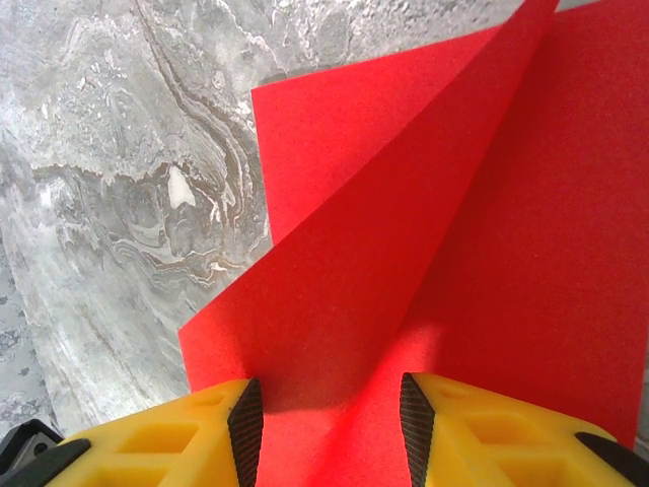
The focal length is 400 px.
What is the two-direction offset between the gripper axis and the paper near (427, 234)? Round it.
right: 0.02 m and up: 0.04 m
